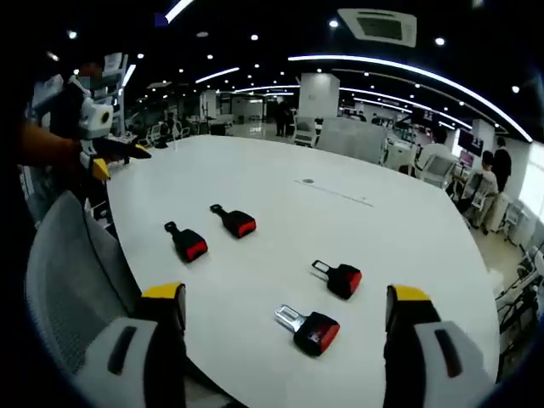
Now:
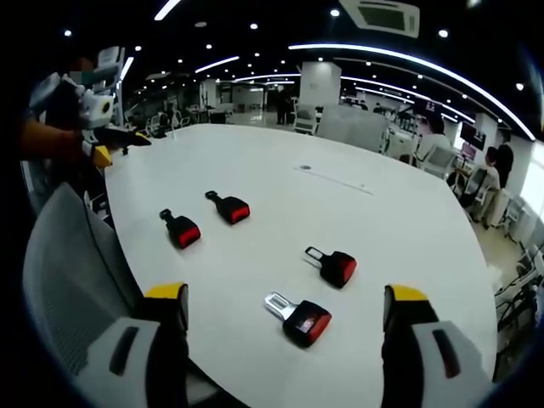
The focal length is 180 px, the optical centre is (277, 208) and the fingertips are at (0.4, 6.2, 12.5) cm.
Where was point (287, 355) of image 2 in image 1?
[296, 365]
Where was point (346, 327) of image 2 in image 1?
[353, 337]
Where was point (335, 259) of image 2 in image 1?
[341, 272]
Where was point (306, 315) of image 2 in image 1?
[316, 326]
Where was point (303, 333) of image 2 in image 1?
[314, 343]
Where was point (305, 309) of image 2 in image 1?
[315, 320]
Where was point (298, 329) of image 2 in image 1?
[309, 339]
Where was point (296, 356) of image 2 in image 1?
[305, 365]
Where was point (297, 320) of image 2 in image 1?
[308, 331]
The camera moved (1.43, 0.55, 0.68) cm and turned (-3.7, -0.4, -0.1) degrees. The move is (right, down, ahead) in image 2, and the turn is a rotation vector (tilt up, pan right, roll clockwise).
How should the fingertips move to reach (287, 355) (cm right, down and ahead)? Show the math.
In image 1: (296, 365)
Lens distortion: too large to triangulate
Depth by eye ≈ 16.4 cm
Right of the camera ≈ 1.2 cm
Down from the camera ≈ 17.9 cm
Offset = (right, down, depth) - fingertips = (1.2, 17.9, 16.4) - (0.4, 6.2, 12.5) = (0.8, 11.7, 3.9) cm
Between the fingers? no
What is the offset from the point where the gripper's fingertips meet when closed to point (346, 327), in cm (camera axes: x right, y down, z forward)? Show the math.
In image 1: (353, 337)
Lens distortion: too large to triangulate
Depth by eye ≈ 19.3 cm
Right of the camera ≈ 9.3 cm
Down from the camera ≈ 16.2 cm
Offset = (right, down, depth) - fingertips = (9.3, 16.2, 19.3) - (0.4, 6.2, 12.5) = (8.9, 10.0, 6.8) cm
Between the fingers? no
